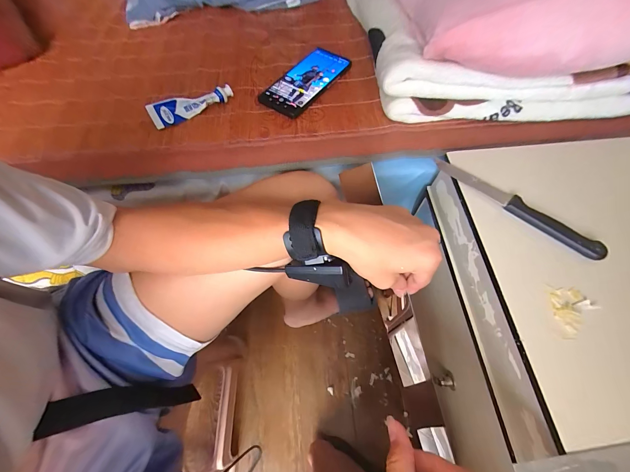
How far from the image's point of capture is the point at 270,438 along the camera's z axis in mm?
655

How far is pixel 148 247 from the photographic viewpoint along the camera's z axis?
0.873 ft

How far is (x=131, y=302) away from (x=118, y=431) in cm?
14.4

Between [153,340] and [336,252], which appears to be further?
[153,340]

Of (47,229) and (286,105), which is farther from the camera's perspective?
(286,105)

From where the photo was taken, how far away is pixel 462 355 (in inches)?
14.70

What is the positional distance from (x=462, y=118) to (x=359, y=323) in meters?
0.574

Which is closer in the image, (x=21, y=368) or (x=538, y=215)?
(x=21, y=368)

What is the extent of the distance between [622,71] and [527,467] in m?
0.498

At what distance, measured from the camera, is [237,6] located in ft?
1.966

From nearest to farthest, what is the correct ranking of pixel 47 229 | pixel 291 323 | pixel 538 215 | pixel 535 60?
pixel 47 229
pixel 538 215
pixel 535 60
pixel 291 323

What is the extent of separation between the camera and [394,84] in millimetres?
363

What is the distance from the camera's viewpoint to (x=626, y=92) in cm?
38.0

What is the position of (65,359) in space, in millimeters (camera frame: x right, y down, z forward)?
(-280, 139, 301)

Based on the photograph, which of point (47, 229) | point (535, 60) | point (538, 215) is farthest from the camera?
point (535, 60)

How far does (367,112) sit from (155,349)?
0.440 meters

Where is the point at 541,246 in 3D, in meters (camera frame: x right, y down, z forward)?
(0.241, 0.012, 0.286)

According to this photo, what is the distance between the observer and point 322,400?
0.696 meters

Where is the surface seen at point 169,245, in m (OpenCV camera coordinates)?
(-0.145, 0.010, 0.266)

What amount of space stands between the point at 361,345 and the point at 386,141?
568 mm

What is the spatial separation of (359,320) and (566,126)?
1.992 feet

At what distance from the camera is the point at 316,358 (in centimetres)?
73.7

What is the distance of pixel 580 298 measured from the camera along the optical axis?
0.815 feet
